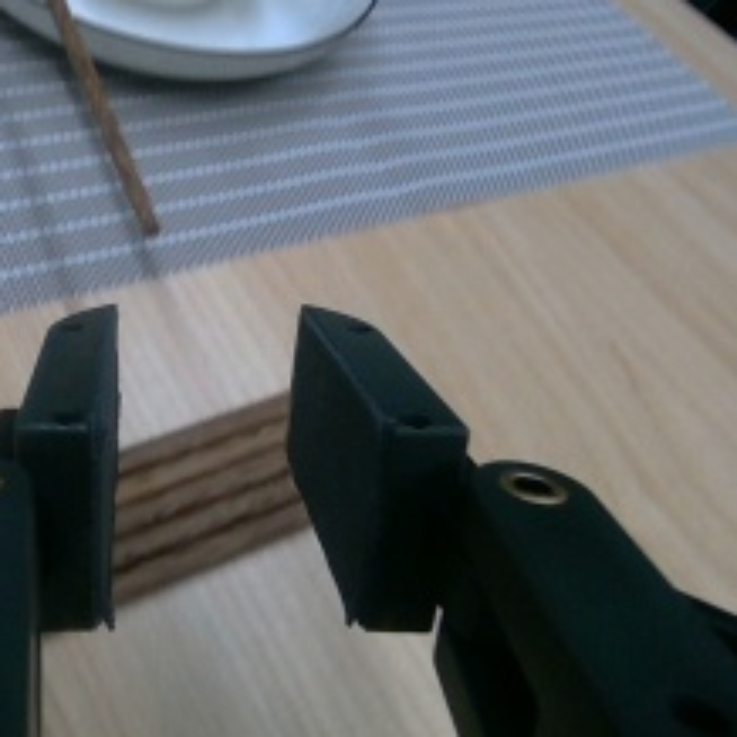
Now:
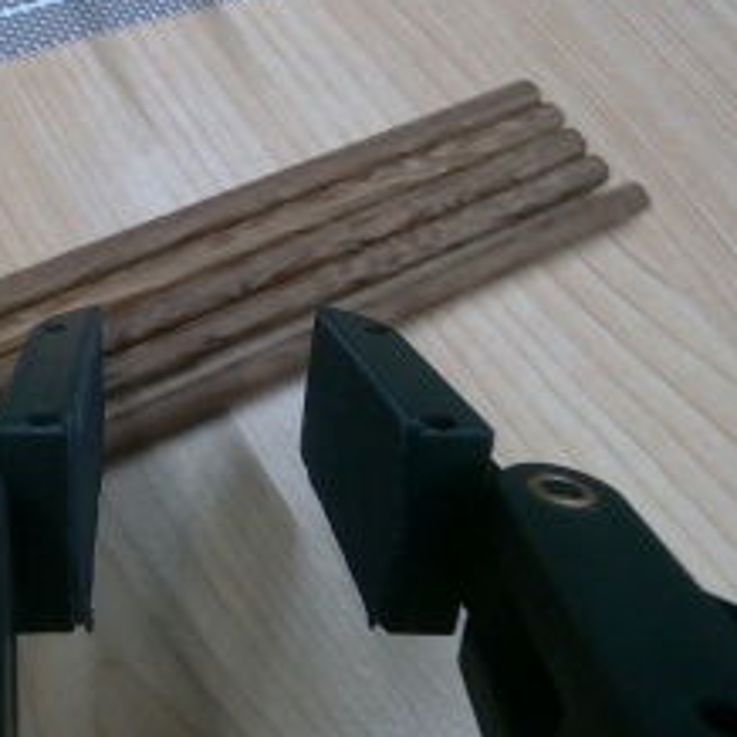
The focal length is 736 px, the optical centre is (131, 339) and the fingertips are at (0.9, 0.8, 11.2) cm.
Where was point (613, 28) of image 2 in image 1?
[456, 315]
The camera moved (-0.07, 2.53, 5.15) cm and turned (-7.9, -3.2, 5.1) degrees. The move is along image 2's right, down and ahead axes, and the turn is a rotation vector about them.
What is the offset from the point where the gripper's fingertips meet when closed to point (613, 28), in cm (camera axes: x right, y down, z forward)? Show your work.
In image 1: (456, 315)
Lens distortion: small
With the camera's turn undone = (456, 315) rotated by (7.9, 3.2, -5.1) degrees = (504, 178)
Parallax in y = 178 - 28 = 150 px
Pixels from centre = 178 - 339 = -161 px
Depth = (focal length * move down - pixels from centre * move ahead) / parallax = (736 * 2.53 - (-161) * 5.15) / 150 = (1862.08 - (-829.15)) / 150 = 2691.23 / 150 = 17.9 cm
Right of the camera ~ 11.9 cm
Down from the camera ~ -7.7 cm
Offset = (right, down, depth) - fingertips = (11.9, -7.7, 17.9) - (0.9, 0.8, 11.2) = (11.0, -8.5, 6.7) cm
Between the fingers? no
